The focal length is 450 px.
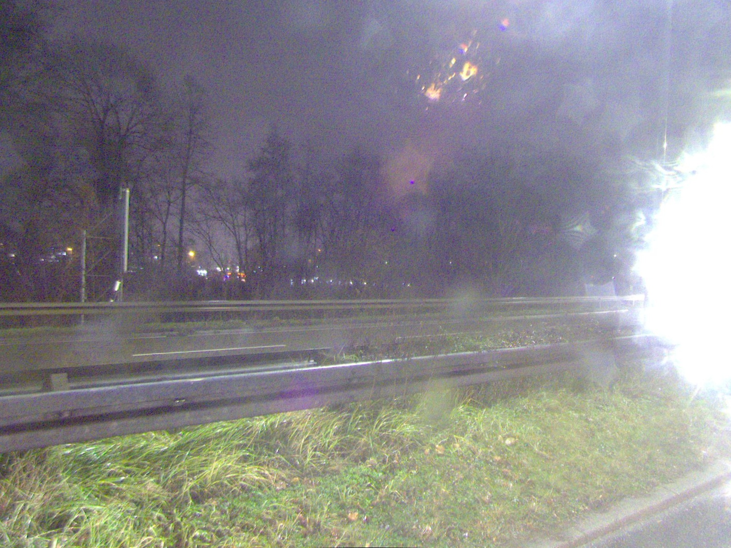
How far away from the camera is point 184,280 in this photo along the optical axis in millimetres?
18263

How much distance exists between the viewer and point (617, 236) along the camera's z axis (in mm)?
37206

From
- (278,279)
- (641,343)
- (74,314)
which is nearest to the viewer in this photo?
(641,343)

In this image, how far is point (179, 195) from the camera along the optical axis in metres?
34.8

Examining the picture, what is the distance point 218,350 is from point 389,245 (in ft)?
52.9

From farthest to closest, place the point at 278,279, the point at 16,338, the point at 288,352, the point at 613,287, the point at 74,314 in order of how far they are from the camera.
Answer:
the point at 613,287 → the point at 278,279 → the point at 74,314 → the point at 16,338 → the point at 288,352

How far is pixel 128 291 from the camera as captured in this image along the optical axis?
13523 mm

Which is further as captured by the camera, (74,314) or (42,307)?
(74,314)

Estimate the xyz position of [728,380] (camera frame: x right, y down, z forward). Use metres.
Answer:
(4.87, 1.37, 5.95)

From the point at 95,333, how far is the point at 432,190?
1845 inches

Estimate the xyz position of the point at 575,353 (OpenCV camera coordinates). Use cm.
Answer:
(234, 85, 497)

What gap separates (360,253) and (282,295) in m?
4.92

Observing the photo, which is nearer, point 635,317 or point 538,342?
point 538,342

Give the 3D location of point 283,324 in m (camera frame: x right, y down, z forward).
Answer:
(-2.53, 1.49, 13.93)

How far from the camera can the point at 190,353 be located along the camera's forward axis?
8.19 metres

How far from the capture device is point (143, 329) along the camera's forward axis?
468 inches

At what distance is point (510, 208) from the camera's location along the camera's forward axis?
2464cm

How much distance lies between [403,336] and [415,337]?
24 cm

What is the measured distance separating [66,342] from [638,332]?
1233 cm

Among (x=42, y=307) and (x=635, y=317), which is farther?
(x=42, y=307)

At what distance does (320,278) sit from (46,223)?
10219mm

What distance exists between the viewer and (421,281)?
24.8 metres

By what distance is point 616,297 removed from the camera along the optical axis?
1196 inches
